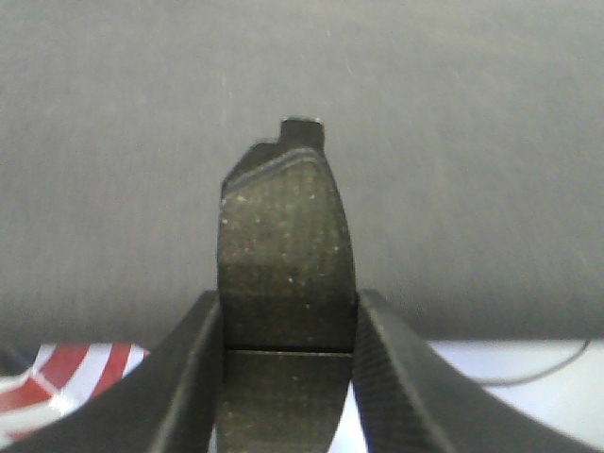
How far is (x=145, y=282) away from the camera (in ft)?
1.074

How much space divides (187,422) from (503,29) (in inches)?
20.97

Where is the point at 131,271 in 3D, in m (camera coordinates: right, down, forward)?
(-0.112, 0.046, 0.331)

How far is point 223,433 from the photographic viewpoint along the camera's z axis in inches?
4.72

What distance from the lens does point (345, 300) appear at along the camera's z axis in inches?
4.47

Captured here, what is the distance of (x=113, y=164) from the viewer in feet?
1.246

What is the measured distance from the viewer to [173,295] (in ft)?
1.064

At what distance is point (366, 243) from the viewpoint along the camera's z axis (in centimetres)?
34.8

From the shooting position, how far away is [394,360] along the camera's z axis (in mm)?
85

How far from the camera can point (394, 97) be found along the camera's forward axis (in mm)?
429

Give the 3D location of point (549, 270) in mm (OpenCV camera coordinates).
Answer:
(192, 48, 348)

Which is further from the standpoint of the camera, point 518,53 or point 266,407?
point 518,53

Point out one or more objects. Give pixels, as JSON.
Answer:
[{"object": "striped cone", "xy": [66, 373]}]

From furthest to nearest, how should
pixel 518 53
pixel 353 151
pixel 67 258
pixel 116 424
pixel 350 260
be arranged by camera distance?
pixel 518 53
pixel 353 151
pixel 67 258
pixel 350 260
pixel 116 424

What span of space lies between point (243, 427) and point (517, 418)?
0.240 feet

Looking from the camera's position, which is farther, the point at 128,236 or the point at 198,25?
the point at 198,25

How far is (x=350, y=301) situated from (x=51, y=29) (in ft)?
1.635

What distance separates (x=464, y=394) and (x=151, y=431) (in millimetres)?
47
